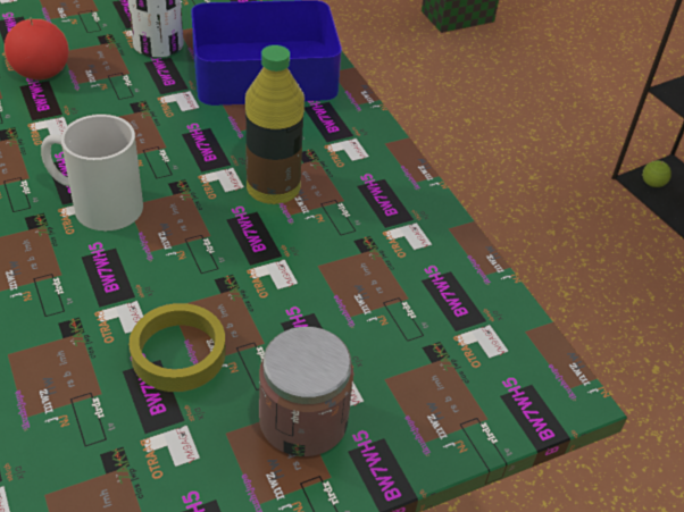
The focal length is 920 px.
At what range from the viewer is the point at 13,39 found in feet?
3.94

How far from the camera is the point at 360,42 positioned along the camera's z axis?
2.65 meters

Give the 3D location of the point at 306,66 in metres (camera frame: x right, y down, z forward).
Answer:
(-0.047, -0.251, 1.217)

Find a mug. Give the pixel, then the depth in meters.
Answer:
(99, 179), 1.006 meters

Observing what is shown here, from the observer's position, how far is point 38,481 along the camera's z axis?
2.739 feet

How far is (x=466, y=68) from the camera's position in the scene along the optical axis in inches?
102.27

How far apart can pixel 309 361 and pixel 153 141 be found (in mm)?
476

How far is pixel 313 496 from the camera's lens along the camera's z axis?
84.2 cm

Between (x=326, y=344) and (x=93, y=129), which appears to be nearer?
(x=326, y=344)

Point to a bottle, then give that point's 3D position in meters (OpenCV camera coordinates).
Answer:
[274, 129], at (-0.076, -0.141, 1.030)

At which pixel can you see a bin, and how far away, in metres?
(258,32), 1.332 metres

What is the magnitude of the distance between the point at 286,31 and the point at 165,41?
0.18 m

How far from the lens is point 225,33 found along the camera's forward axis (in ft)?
4.34

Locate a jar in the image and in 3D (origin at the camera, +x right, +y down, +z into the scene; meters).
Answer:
(155, 6), at (-0.252, -0.336, 1.240)

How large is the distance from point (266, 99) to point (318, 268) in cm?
19.7

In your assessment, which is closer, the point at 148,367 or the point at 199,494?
the point at 199,494

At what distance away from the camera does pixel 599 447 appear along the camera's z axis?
1745mm

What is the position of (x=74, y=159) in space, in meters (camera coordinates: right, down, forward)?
(-0.288, -0.104, 0.991)

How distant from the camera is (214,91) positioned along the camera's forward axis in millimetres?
1222

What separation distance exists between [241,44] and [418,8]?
5.188 feet

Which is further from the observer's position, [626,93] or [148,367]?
[626,93]
